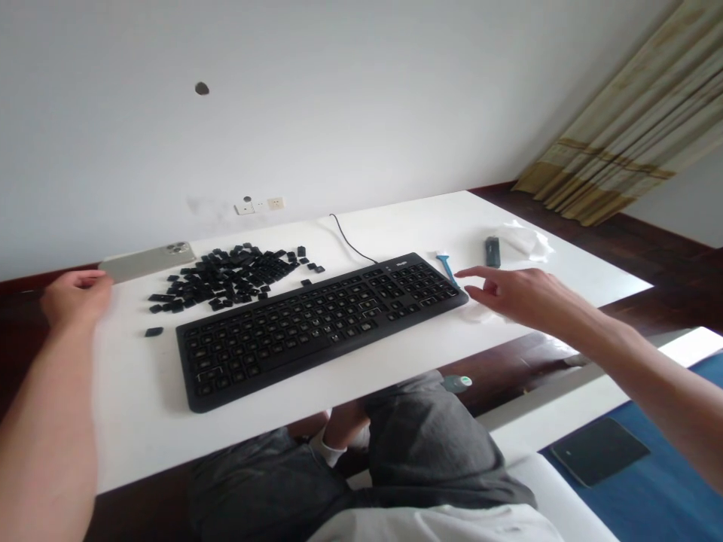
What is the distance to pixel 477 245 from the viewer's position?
0.521 meters

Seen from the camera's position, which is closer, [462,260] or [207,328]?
[207,328]

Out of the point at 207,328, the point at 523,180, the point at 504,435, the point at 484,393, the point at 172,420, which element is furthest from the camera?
the point at 523,180

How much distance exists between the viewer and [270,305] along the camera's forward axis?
0.344 metres

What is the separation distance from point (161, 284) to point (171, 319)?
0.096m

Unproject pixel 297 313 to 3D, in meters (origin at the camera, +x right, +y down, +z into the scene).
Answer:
(-0.099, 0.085, 0.341)

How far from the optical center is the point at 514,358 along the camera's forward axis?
109.7 cm

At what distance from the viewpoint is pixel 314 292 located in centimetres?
37.3

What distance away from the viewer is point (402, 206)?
25.32 inches

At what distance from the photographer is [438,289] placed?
1.342 ft

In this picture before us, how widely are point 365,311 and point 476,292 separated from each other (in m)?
0.161

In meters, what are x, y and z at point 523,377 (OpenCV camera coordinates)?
(0.629, 0.556, 1.043)

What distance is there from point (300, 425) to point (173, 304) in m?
0.634

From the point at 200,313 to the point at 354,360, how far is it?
0.832 feet

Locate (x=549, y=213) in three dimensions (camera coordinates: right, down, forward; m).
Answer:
(1.427, -0.595, 2.059)

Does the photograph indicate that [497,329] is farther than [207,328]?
Yes

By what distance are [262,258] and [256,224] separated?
0.950m

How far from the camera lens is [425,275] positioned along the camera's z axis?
1.395ft

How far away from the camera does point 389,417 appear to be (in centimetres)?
43.5

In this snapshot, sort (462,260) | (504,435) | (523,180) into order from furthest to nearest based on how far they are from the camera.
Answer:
(523,180), (504,435), (462,260)

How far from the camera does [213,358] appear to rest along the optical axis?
0.919 feet

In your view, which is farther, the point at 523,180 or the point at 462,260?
the point at 523,180

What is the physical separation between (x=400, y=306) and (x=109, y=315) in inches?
17.94
